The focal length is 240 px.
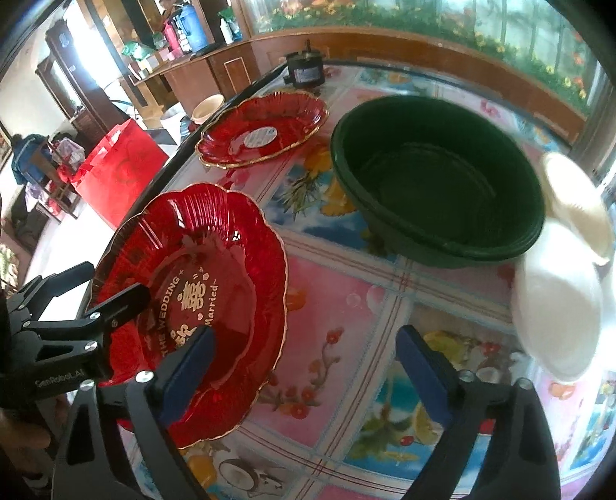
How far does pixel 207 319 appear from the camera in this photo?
0.18 m

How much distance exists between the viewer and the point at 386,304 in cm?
17.4

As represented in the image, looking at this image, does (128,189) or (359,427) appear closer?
(359,427)

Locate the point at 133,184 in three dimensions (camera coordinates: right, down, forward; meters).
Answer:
(-0.424, -0.188, 0.450)

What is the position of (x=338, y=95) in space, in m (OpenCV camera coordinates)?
(0.053, -0.265, 0.312)

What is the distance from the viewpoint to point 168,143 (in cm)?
143.8

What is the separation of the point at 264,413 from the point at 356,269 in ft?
0.45

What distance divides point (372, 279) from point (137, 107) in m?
2.35

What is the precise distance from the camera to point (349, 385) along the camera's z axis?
154 mm

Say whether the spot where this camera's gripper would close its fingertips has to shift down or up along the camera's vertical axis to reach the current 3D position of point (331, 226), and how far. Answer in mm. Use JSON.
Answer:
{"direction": "up", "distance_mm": 67}

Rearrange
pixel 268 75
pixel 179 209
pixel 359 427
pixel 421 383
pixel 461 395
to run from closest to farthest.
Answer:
1. pixel 461 395
2. pixel 421 383
3. pixel 359 427
4. pixel 179 209
5. pixel 268 75

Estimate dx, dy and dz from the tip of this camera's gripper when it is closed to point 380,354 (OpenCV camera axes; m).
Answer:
(0.054, 0.033, 0.031)

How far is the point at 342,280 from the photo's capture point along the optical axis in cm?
18.8

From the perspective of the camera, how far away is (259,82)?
37.3 cm

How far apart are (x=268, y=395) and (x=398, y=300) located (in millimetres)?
125

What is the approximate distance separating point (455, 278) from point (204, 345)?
189mm

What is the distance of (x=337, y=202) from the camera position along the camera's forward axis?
8.68 inches

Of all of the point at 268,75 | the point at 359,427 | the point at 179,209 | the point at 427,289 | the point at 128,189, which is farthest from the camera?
the point at 128,189

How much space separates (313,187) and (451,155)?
0.17 m

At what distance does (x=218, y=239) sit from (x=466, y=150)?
27.2 centimetres

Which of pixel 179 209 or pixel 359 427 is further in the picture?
pixel 179 209

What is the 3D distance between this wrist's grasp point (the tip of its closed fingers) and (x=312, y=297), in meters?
0.06

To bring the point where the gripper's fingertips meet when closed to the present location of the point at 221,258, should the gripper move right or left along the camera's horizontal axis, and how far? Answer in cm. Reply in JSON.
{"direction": "left", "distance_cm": 7.4}

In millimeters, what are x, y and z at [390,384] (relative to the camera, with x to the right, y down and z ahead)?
(62, 91, 149)

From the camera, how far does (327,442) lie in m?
0.14

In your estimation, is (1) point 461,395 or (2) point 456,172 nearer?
(1) point 461,395

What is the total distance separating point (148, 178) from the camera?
0.48m
